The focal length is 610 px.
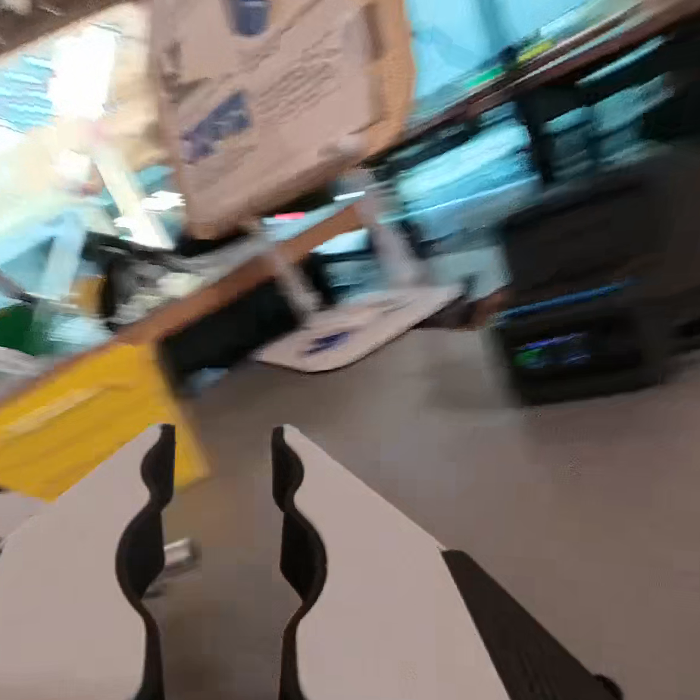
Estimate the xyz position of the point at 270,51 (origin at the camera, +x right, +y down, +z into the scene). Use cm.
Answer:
(-8.1, -25.4, 61.4)

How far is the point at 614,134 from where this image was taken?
312.4 centimetres

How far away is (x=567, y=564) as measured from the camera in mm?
229

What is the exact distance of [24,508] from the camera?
0.195 m

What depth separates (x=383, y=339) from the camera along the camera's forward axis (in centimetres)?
58.6

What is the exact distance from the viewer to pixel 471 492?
29.9cm

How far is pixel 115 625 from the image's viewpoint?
71mm

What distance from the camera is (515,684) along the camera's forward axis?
2.82 inches

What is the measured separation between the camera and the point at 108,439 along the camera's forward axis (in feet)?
1.403

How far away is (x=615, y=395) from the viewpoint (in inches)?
13.21

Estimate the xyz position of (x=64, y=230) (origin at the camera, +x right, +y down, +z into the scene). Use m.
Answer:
(-0.376, -0.150, 0.794)

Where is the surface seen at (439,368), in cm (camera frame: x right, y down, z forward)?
(6.0, 2.1, 47.3)
